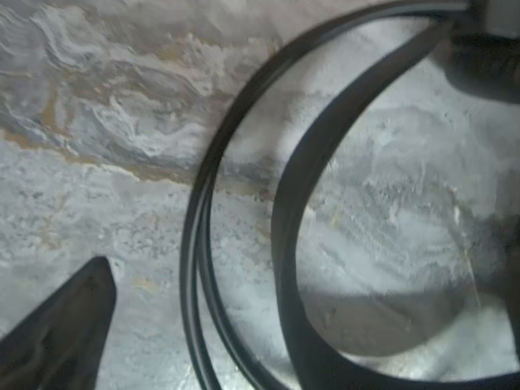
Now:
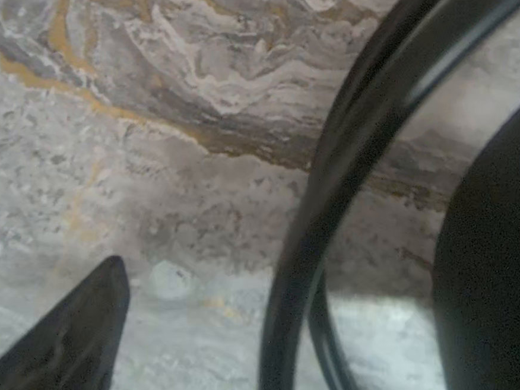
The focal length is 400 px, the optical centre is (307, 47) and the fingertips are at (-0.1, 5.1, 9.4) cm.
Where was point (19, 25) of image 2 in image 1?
[22, 111]
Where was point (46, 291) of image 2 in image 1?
[15, 294]
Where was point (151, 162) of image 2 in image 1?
[102, 190]
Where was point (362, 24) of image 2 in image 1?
[227, 101]
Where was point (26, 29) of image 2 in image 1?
[26, 113]
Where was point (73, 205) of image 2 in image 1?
[45, 226]
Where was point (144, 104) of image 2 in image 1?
[100, 154]
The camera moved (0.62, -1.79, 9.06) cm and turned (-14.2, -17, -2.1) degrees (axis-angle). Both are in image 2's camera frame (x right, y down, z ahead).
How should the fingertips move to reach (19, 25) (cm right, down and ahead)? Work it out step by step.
Match in image 1: (22, 111)
Lens distortion: small
Corrected for the turn = (22, 111) rotated by (14.2, 17, 2.1) degrees = (174, 2)
Parallax in x = 174 - 19 = 155 px
Pixels from centre = 174 - 307 = -133 px
Depth = (focal length * move right - pixels from centre * move ahead) / parallax = (400 * 0.62 - (-133) * 9.06) / 155 = (248 - (-1204.98)) / 155 = 1452.98 / 155 = 9.4 cm
Right of the camera = (x - centre x) * depth / focal length = (19 - 307) * 9.4 / 400 = -6.8 cm
Down from the camera = (y - centre y) * depth / focal length = (25 - 47) * 9.4 / 400 = -0.5 cm
From the fingertips = (right, down, depth) - fingertips = (-6.8, -0.5, 9.4) - (-0.1, 5.1, 9.4) = (-6.7, -5.6, 0.0) cm
Would the fingertips close on that exact spot? no
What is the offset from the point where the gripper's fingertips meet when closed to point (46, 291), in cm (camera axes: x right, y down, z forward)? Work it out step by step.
Match in image 1: (15, 294)
Lens distortion: small
Corrected for the turn = (15, 294) rotated by (14.2, 17, 2.1) degrees = (182, 143)
Parallax in y = 143 - 291 = -148 px
Pixels from centre = 143 - 47 = 96 px
Depth = (focal length * move down - pixels from centre * move ahead) / parallax = (400 * (-1.79) - 96 * 9.06) / (-148) = (-716 - 869.76) / (-148) = -1585.76 / (-148) = 10.7 cm
Right of the camera ≈ -7.0 cm
Down from the camera ≈ 6.1 cm
From the fingertips = (right, down, depth) - fingertips = (-7.0, 6.1, 10.7) - (-0.1, 5.1, 9.4) = (-6.9, 1.0, 1.3) cm
Would the fingertips close on that exact spot? no
